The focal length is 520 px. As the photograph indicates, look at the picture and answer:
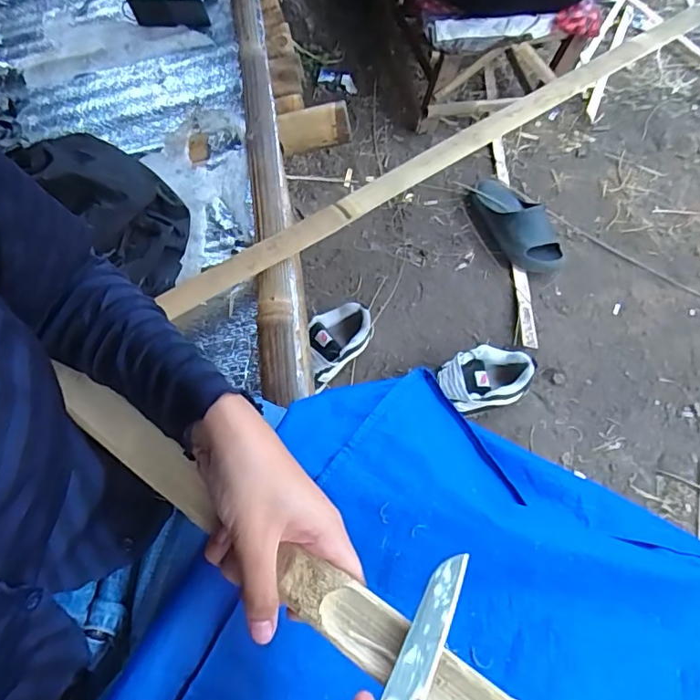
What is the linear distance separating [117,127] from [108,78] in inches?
5.92

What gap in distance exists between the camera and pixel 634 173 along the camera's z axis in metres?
1.383

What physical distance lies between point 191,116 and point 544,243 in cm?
82.0

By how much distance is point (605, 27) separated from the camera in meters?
1.847

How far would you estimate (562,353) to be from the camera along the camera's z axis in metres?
1.176

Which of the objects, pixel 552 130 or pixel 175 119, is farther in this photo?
pixel 552 130

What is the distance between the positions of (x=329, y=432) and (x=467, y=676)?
18.5 centimetres

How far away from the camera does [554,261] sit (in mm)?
1201

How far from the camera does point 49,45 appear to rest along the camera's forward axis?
0.931 m

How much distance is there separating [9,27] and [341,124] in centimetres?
77.8

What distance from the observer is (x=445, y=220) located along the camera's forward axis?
1320mm

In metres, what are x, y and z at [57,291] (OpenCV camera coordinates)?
(-0.193, -0.039, 0.326)

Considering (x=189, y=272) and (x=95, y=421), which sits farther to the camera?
(x=189, y=272)

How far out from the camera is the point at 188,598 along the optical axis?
13.60 inches

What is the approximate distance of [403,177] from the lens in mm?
636

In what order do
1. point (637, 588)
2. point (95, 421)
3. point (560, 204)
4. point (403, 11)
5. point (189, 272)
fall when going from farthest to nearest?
point (403, 11), point (560, 204), point (189, 272), point (637, 588), point (95, 421)

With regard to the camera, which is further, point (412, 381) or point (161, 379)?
point (412, 381)

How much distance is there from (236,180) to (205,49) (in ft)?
1.098

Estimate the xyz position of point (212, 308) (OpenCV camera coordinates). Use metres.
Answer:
(-0.169, -0.051, 0.619)

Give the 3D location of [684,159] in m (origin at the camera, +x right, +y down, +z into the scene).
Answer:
(0.872, -0.504, 1.402)

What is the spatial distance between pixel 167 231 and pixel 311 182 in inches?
30.04

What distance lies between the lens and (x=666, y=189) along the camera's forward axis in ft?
4.477

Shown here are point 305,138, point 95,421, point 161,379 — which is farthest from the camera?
point 305,138
